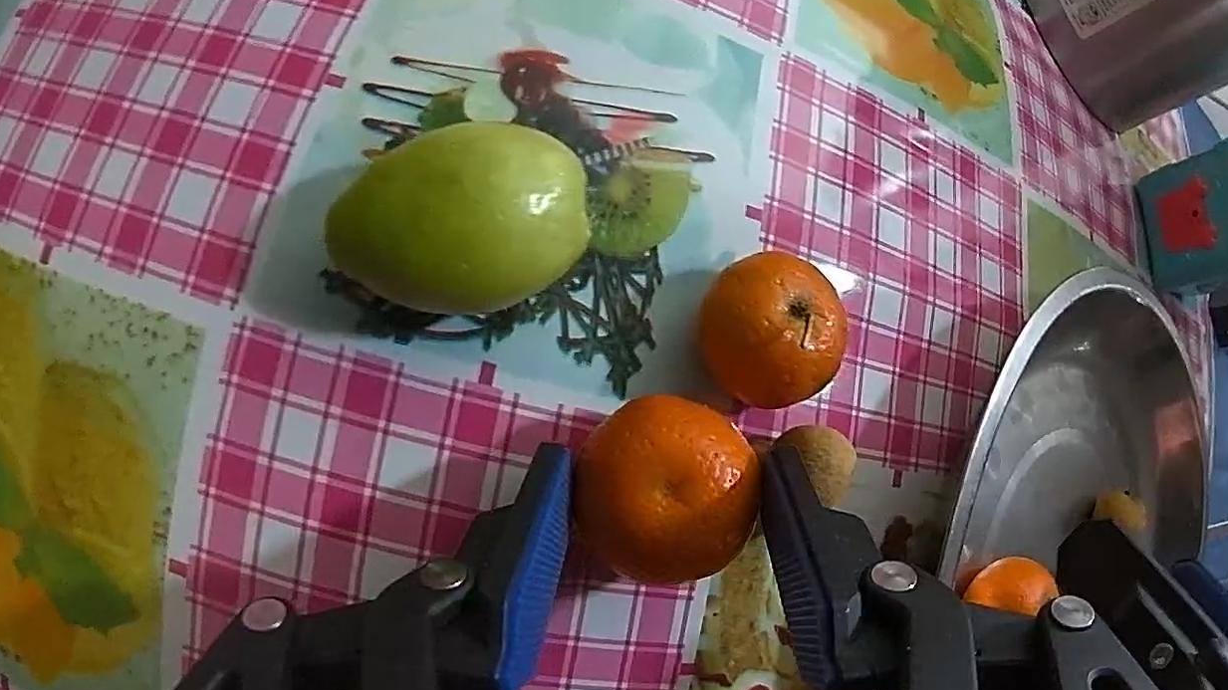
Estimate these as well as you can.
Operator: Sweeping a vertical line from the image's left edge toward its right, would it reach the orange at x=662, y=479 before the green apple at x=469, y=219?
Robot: no
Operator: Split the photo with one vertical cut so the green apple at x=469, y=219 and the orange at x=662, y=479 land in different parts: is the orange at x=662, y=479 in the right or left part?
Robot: right
